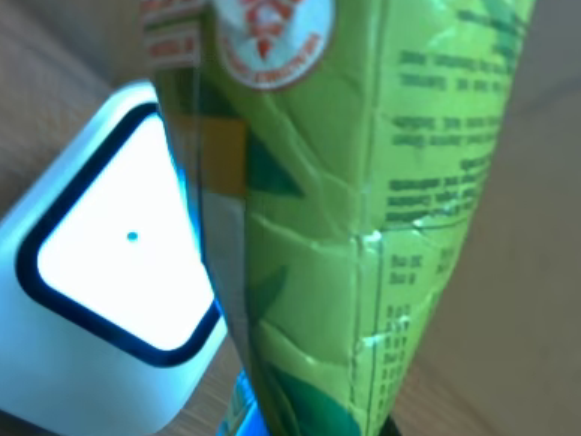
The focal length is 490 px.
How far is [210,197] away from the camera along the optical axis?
0.061 m

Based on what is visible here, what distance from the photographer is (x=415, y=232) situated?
0.196ft

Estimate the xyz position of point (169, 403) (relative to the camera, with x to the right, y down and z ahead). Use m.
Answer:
(-0.046, 0.071, 0.189)

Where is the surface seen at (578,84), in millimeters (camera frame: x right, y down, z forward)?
(127, -59, 206)

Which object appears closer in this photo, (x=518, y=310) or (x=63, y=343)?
(x=63, y=343)

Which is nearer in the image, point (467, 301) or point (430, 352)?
point (467, 301)

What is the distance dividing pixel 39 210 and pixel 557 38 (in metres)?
0.211

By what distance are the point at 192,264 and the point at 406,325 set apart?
141 mm

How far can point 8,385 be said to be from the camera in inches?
7.07

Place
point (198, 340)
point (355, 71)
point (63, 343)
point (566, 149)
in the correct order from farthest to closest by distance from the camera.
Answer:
point (566, 149) > point (198, 340) > point (63, 343) > point (355, 71)

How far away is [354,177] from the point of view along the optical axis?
5.5cm

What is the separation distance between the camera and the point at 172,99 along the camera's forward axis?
0.213 ft

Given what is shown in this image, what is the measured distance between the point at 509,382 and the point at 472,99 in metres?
0.398

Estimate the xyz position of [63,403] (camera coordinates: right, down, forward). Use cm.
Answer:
(-8.5, 6.9, 18.6)

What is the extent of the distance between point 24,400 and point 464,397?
1.070 ft

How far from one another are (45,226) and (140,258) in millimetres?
33

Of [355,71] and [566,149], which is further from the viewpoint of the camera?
[566,149]

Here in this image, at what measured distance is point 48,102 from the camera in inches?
10.24

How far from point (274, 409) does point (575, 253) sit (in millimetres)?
270

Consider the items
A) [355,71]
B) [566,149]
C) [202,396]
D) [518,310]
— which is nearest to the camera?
[355,71]

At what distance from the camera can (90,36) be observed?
280 millimetres

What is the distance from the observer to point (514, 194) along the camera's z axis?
25.9 cm

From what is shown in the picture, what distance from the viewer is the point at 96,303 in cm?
17.4
